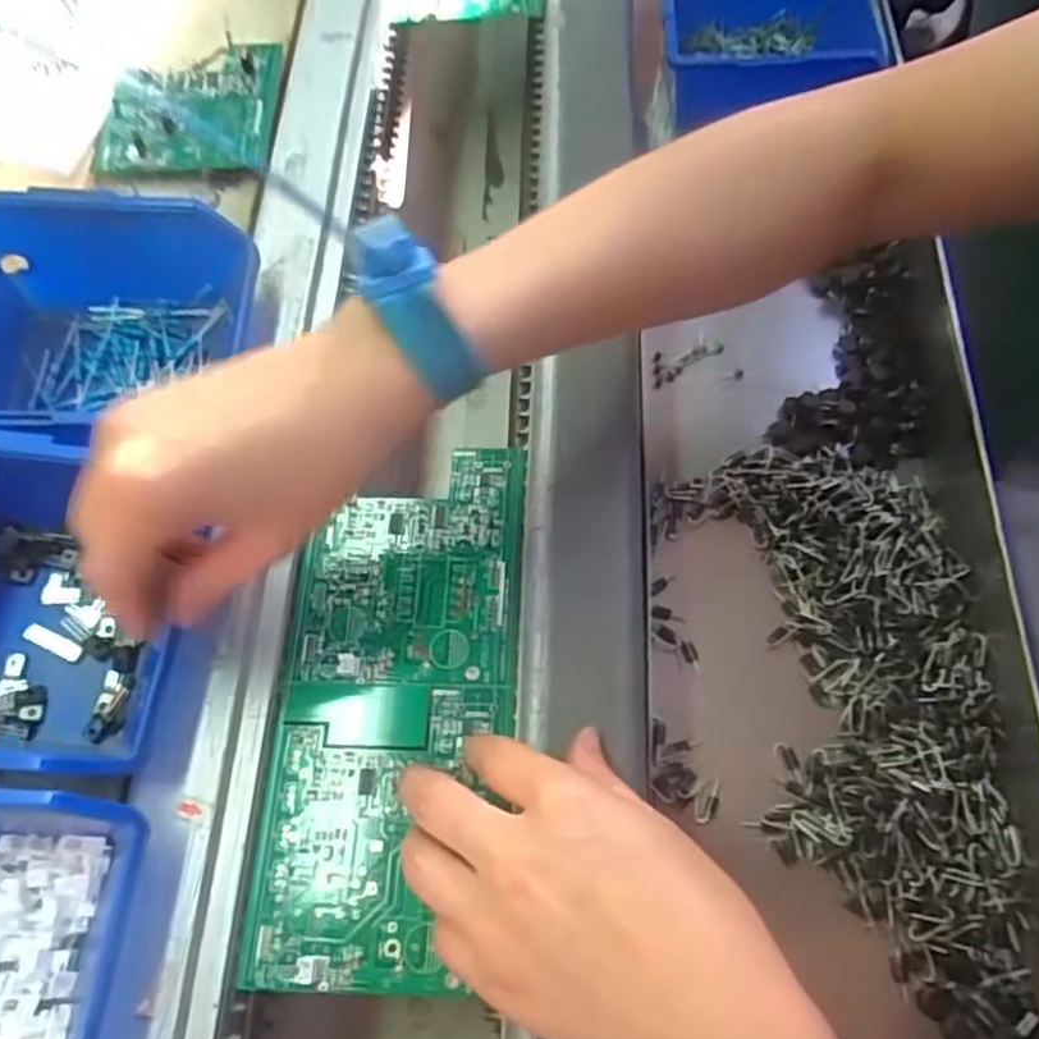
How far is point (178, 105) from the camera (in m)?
0.44
